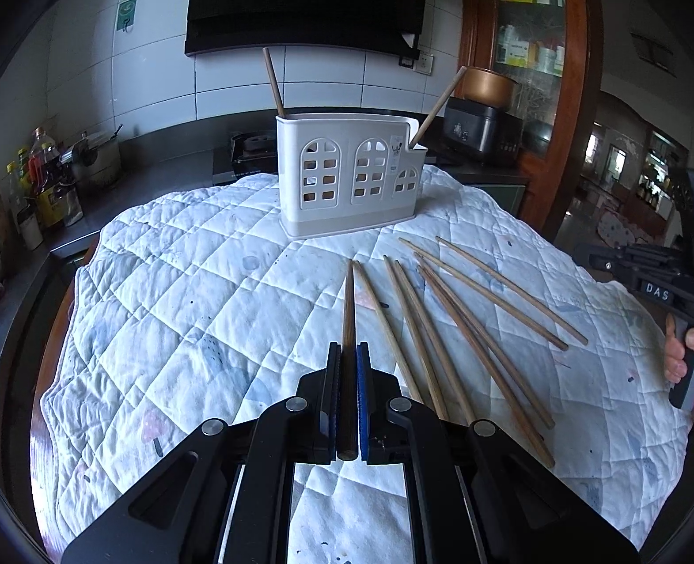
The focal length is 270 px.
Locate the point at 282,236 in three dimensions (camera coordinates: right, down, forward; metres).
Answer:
(-0.080, -0.055, 0.326)

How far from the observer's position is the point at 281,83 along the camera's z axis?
0.790m

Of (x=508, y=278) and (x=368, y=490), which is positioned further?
(x=508, y=278)

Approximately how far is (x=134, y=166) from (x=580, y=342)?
1234 millimetres

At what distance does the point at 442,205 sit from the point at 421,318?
0.913 feet

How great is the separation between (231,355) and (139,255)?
0.227 m

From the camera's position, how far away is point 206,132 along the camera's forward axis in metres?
0.771

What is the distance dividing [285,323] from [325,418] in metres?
0.160

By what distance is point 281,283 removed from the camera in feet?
0.858

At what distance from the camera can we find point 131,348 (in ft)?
0.600

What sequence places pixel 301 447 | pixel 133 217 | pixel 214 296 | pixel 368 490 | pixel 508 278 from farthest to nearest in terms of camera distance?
1. pixel 133 217
2. pixel 508 278
3. pixel 214 296
4. pixel 368 490
5. pixel 301 447

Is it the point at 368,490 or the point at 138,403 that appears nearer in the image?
the point at 368,490

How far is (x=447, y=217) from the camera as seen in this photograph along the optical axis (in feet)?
1.322

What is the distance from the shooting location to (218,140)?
2.653ft

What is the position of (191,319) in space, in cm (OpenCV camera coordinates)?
(-14.1, 3.4, 21.7)

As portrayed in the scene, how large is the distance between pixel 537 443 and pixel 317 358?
184 mm

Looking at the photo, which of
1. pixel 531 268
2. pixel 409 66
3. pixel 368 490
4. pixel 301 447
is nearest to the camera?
pixel 301 447

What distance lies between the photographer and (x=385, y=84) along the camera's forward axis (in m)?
0.936

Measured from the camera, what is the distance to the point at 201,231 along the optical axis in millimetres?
329

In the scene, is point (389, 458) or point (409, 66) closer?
point (389, 458)

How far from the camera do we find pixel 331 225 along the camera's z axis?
331mm

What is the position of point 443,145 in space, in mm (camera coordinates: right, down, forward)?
(409, -579, 1001)

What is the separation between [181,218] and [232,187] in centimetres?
12.5
